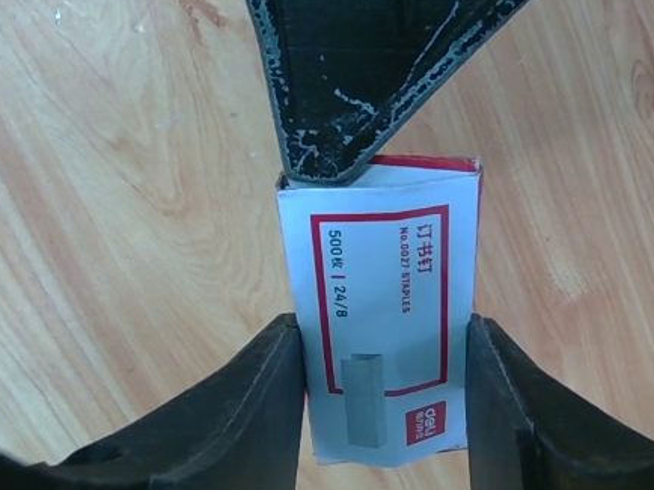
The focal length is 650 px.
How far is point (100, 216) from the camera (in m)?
0.219
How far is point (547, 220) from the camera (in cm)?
26.7
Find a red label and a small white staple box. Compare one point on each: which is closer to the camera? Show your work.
Red label: pixel (425, 419), depth ≈ 14.5 cm
Small white staple box: pixel (375, 234), depth ≈ 12.3 cm
Compare the depths: 12.3 < 14.5
Answer: small white staple box
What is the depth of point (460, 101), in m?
0.249
